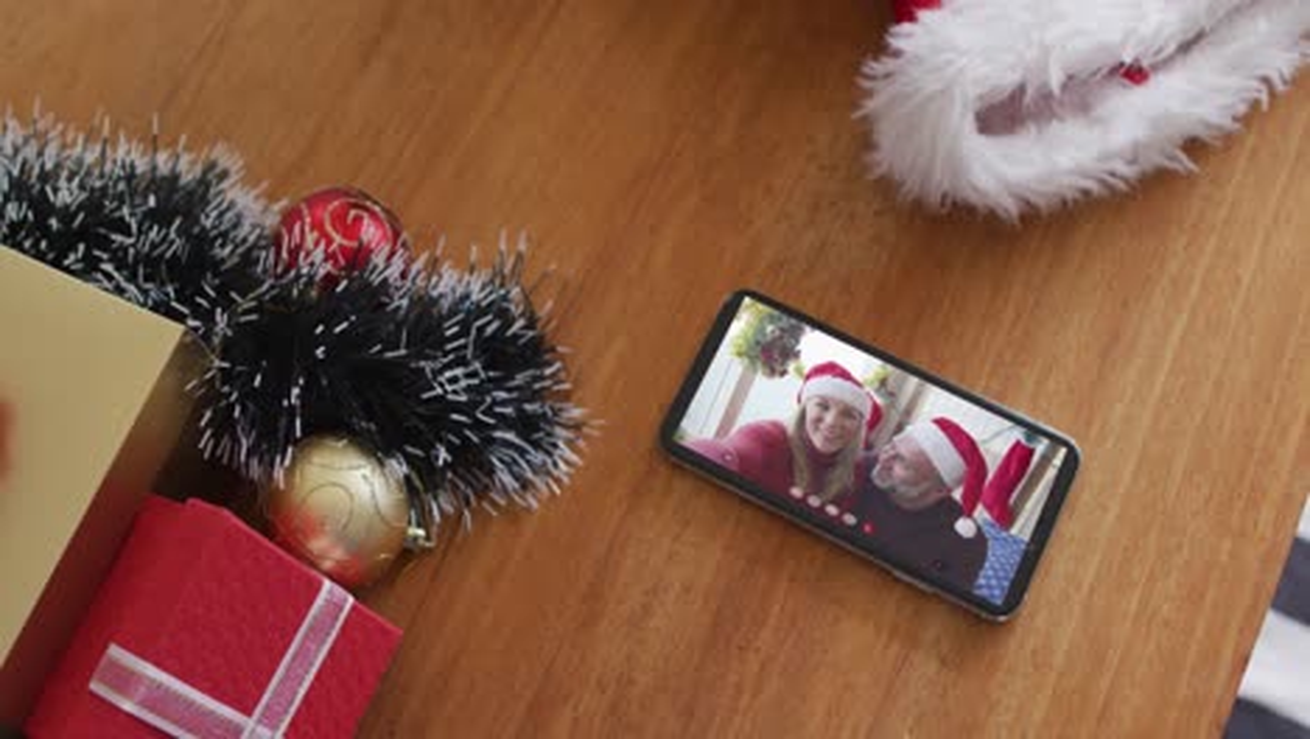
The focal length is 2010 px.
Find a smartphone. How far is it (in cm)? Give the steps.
Position in the image: (874, 454)
Endpoints: (695, 365), (1048, 538)
Span in pixels = sqrt((1048 - 695)**2 + (538 - 365)**2) = 393 px
True span ~ 16.5 cm
Depth = focal length * true span / span in pixels = 2010 * 16.5 / 393 = 84.4 cm
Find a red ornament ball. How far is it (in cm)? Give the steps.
Position in the image: (337, 230)
Endpoints: (278, 233), (398, 228)
Span in pixels = sqrt((398 - 278)**2 + (233 - 228)**2) = 120 px
True span ~ 4.9 cm
Depth = focal length * true span / span in pixels = 2010 * 4.9 / 120 = 82.1 cm
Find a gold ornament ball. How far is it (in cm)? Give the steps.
Position in the image: (340, 510)
Endpoints: (295, 449), (384, 569)
Span in pixels = sqrt((384 - 295)**2 + (569 - 449)**2) = 149 px
True span ~ 5.9 cm
Depth = focal length * true span / span in pixels = 2010 * 5.9 / 149 = 79.6 cm
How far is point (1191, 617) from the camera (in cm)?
83.2
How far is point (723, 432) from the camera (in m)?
0.85
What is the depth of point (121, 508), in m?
0.76
